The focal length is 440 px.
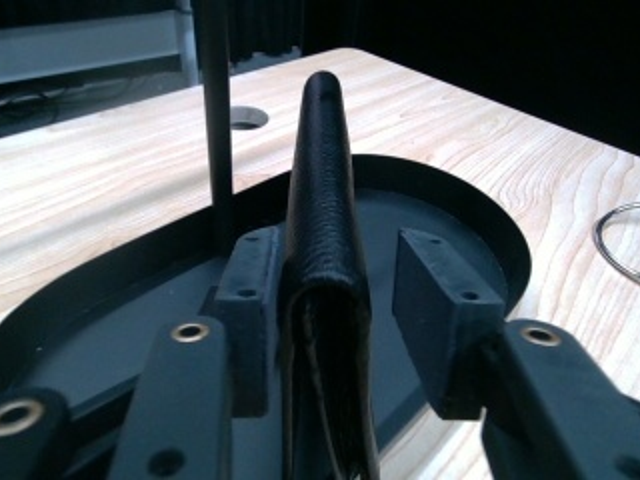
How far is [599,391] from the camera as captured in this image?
0.059m

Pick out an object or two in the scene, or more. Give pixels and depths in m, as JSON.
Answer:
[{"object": "wallet", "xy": [325, 249], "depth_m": 0.095}]

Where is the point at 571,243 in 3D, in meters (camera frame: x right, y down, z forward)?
(0.174, 0.002, 0.311)

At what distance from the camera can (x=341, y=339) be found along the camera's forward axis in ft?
0.289

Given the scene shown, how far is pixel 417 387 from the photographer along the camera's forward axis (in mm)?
210

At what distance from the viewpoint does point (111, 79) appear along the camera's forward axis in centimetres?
185.5

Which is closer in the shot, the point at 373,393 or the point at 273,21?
the point at 373,393

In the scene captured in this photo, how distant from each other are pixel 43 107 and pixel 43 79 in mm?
112

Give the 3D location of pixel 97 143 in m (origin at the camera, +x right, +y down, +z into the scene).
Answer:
(-0.184, -0.080, 0.348)

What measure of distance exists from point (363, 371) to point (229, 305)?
3.2 cm

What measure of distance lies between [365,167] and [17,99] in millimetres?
1923

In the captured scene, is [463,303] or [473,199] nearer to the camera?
[463,303]

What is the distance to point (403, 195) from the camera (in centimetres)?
32.4

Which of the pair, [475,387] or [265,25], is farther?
[265,25]

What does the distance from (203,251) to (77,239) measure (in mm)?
83

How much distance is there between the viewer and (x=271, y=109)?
1.393 feet

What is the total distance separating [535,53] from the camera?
70.9 centimetres

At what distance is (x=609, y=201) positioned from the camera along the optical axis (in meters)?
0.358
